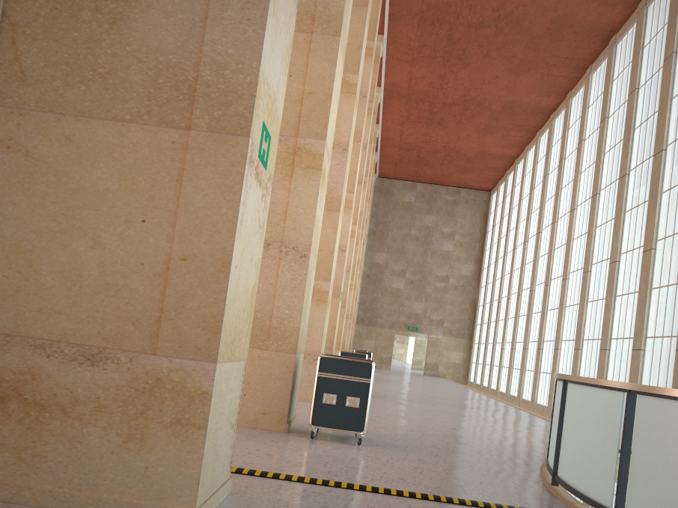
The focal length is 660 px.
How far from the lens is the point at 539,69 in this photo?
1384 inches

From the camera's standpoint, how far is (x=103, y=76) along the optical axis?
6.31 m

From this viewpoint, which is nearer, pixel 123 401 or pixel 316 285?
pixel 123 401

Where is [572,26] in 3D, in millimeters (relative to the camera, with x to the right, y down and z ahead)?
(10558, -10223, 30521)

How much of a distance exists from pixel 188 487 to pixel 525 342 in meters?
35.4

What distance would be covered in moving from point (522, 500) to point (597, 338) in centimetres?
2011

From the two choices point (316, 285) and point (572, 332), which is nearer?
point (316, 285)

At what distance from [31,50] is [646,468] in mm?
7706

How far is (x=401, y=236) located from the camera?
60492 mm

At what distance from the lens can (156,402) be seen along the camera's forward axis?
19.1 ft

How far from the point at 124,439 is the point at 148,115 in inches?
116

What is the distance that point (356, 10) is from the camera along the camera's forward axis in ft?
66.6

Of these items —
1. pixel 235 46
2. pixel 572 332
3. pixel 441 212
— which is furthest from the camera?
pixel 441 212

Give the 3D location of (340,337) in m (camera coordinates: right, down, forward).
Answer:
(0.06, 4.05, 32.06)

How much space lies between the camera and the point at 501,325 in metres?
47.4

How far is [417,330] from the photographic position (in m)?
59.2

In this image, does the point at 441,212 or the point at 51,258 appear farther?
the point at 441,212

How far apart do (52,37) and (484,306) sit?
2023 inches

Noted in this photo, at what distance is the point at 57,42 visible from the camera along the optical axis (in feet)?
20.9

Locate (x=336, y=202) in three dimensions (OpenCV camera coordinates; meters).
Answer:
(-0.07, -1.49, 19.50)

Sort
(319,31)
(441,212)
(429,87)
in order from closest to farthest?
(319,31), (429,87), (441,212)

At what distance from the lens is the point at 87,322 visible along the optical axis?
599 cm

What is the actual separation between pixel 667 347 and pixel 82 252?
64.0 ft
